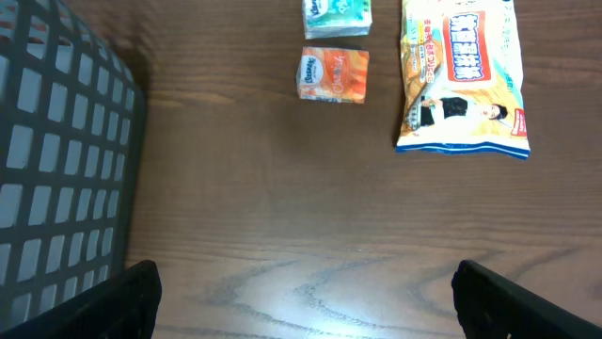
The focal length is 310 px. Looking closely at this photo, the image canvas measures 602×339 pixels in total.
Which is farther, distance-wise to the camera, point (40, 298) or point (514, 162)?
point (514, 162)

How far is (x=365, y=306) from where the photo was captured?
322 millimetres

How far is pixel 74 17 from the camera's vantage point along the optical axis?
0.744ft

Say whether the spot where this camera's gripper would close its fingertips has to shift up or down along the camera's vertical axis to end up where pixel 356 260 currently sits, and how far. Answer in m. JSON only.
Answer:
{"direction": "down", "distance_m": 0.063}

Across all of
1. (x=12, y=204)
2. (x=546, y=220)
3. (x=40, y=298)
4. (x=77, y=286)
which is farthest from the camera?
(x=546, y=220)

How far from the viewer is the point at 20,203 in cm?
18.7

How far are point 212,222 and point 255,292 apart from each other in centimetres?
8.9

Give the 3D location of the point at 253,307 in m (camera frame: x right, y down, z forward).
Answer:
(-0.054, 0.148, 0.327)

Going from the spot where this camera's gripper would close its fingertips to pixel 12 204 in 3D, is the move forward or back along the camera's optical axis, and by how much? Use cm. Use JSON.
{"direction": "forward", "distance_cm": 8.6}

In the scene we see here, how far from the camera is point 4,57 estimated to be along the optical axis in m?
0.170

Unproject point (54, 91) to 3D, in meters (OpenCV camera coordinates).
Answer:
(-0.170, -0.053, 0.205)

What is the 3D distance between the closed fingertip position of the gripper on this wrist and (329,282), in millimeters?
249

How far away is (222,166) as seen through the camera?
34.7 cm

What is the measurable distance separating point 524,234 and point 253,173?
300 mm

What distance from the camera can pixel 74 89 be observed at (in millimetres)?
224

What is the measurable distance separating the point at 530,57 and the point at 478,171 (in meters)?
0.146

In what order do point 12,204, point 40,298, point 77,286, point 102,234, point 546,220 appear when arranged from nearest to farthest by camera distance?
point 12,204
point 40,298
point 77,286
point 102,234
point 546,220

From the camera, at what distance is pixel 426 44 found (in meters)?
0.322

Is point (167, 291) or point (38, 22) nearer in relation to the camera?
point (38, 22)

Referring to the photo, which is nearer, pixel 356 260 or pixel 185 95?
pixel 356 260

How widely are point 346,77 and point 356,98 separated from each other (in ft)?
0.080

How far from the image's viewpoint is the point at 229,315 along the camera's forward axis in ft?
1.074

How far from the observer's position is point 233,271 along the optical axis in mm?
333

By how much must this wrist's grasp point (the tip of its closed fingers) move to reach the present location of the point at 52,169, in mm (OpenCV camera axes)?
(-173, -34, 114)

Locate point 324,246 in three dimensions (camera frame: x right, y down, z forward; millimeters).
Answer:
(22, 83, 332)

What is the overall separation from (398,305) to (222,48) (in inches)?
13.81

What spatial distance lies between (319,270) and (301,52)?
248 mm
